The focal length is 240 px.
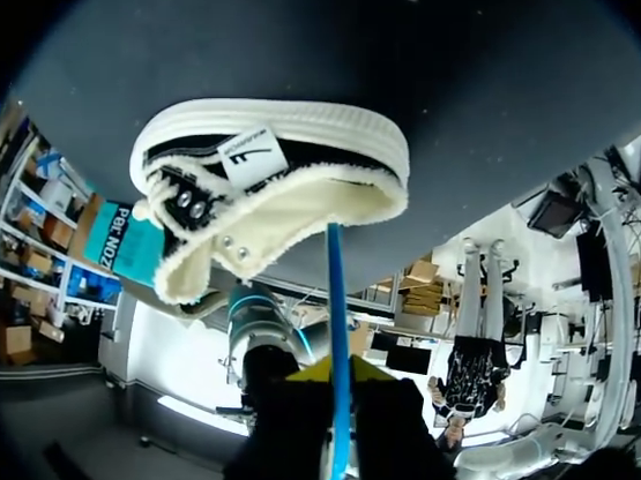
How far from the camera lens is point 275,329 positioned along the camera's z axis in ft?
1.010

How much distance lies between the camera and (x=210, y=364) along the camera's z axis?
116.43 inches

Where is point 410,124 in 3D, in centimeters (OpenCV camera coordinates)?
(5.8, -7.9, 14.0)

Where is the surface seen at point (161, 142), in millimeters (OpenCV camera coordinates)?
(-131, -83, 156)

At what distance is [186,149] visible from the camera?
150mm

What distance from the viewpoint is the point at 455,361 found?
4.450 ft

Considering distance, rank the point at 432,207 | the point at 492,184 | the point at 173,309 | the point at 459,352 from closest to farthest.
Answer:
the point at 492,184 → the point at 432,207 → the point at 459,352 → the point at 173,309

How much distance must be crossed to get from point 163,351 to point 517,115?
4.243 meters

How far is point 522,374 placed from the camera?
2662 millimetres

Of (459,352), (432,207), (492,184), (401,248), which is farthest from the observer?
(459,352)

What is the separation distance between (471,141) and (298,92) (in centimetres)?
12.0

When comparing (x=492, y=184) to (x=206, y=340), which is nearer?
(x=492, y=184)

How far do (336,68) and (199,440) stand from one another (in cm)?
418.5

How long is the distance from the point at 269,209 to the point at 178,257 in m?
0.092

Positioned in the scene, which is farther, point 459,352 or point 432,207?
point 459,352

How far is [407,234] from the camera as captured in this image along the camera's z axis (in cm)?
28.9

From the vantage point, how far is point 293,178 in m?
0.131

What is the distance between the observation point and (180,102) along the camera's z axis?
0.152 meters

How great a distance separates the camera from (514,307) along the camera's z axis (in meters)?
2.164

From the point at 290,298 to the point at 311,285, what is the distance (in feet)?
2.213

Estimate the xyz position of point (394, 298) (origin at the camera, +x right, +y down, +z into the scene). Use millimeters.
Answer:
(448, 351, 1392)

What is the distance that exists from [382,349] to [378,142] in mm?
3165

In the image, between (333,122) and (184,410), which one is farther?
(184,410)
